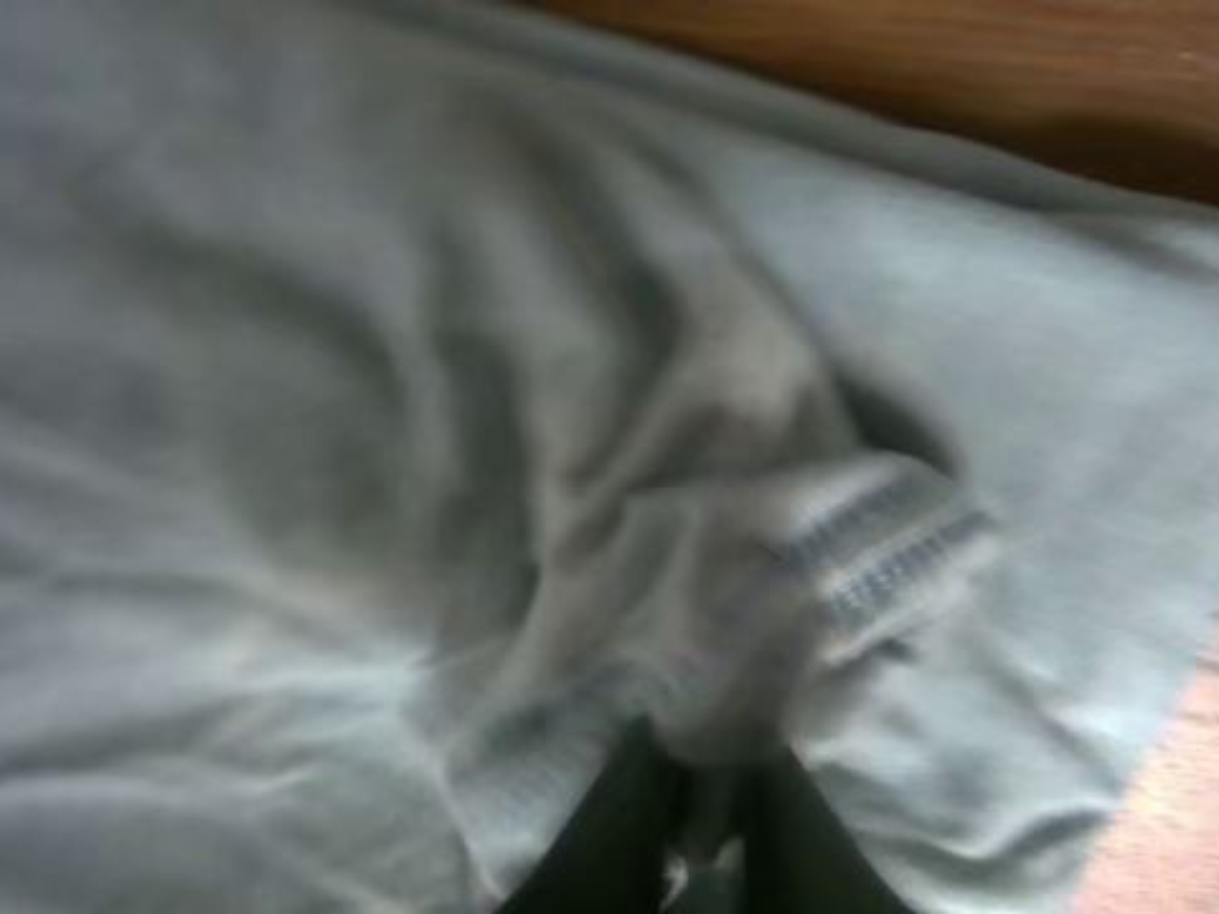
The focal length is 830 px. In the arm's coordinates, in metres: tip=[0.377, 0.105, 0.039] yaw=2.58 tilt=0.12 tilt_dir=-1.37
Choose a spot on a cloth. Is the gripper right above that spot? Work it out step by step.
Cloth: at (524, 389)
Going straight down, the gripper lands at: (721, 599)
Error right in the picture ≈ -0.029 m
Error up in the picture ≈ 0.033 m
Picture right, in the arm's axes = (cos(yaw), sin(yaw)) = (cos(2.58), sin(2.58)) = (-0.846, 0.533)
Picture up, in the arm's axes = (-sin(yaw), cos(yaw)) = (-0.533, -0.846)
Move = error right × picture right + error up × picture up = -0.029 × (-0.846, 0.533) + 0.033 × (-0.533, -0.846) = (0.007, -0.043) m
Goal = tip + move = (0.377, 0.105) + (0.007, -0.043) = (0.384, 0.062) m
Length of the move = √(0.007² + (-0.043)²) = 0.044 m
Lined up (within 0.02 m)? 0.044 ≥ 0.02, so no
